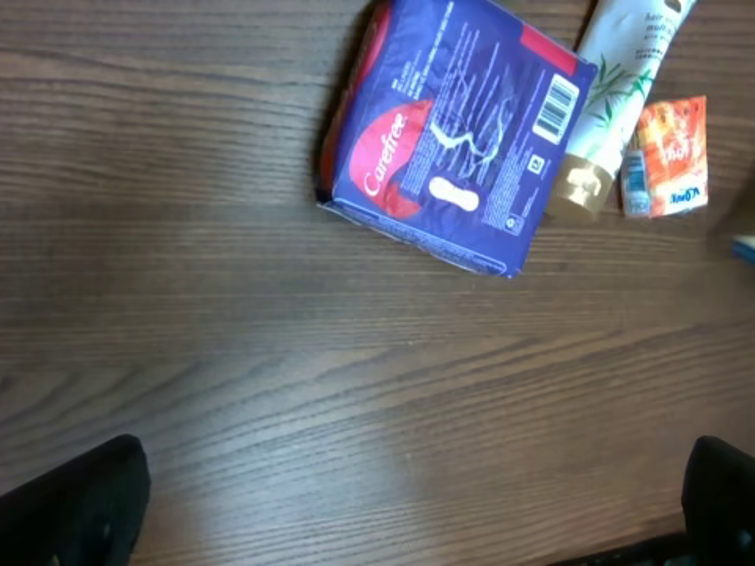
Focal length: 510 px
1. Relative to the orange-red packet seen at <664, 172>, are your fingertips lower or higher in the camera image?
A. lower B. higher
A.
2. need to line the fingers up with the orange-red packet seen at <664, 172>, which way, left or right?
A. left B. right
B.
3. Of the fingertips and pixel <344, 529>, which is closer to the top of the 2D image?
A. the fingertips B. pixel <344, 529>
A.
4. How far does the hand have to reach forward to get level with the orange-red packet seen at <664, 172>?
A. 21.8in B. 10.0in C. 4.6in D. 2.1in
B.
